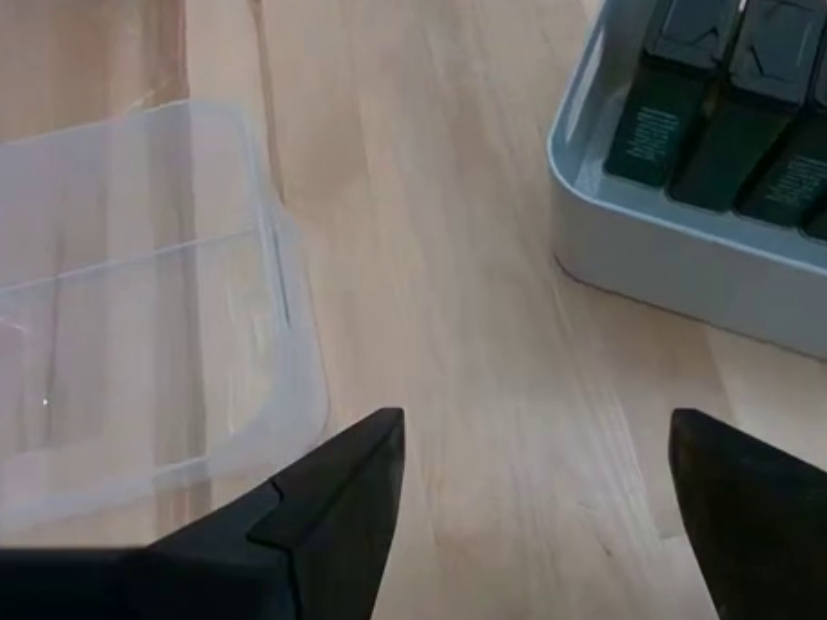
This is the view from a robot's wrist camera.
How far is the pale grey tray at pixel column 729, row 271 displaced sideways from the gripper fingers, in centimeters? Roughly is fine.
Right by 8 cm
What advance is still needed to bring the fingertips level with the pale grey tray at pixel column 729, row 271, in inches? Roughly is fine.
About 5 in
